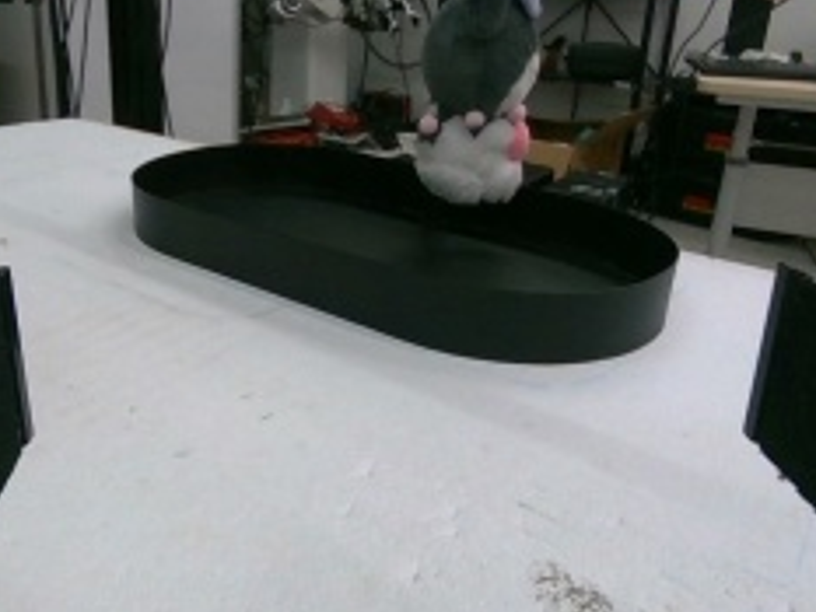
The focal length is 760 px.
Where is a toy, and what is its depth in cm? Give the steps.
Pixel: (481, 43)
Opposite edges: (433, 27), (538, 36)
Apparent size = sqrt((538 - 433)^2 + (36 - 27)^2) = 105 px
True size: about 4.8 cm
Depth = focal length * true size / apparent size = 760 * 4.8 / 105 = 34.7 cm
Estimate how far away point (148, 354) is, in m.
0.288
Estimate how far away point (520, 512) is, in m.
0.206
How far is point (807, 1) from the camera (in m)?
2.547
